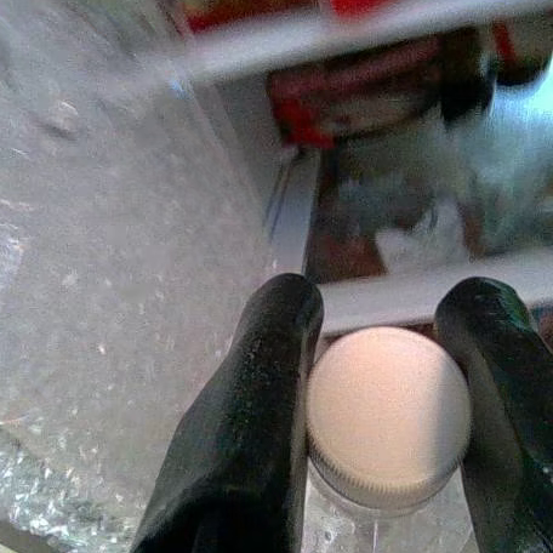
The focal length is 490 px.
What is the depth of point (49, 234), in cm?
15.4
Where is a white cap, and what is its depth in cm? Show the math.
Position in the image: (389, 411)
Edges: (388, 328), (388, 509)
Apparent size = 509 - 328 = 181 px
Real size: about 2.9 cm
Distance from the camera = focal length * real size / apparent size = 490 * 2.9 / 181 = 7.9 cm
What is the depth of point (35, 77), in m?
0.154
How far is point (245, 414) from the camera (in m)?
0.061
